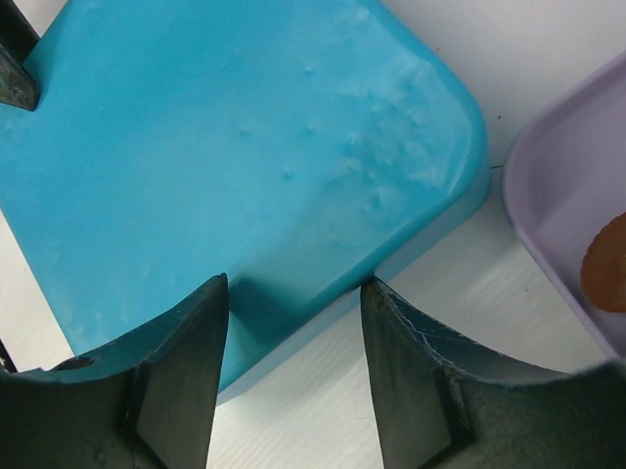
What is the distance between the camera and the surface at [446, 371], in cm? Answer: ~6.8 cm
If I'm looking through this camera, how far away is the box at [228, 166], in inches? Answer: ~6.0 in
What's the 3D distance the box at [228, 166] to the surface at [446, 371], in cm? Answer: ~10.9 cm
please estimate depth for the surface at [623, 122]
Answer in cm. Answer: ~15.5 cm
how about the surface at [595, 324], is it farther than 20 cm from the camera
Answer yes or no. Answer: no
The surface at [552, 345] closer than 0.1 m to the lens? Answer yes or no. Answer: no
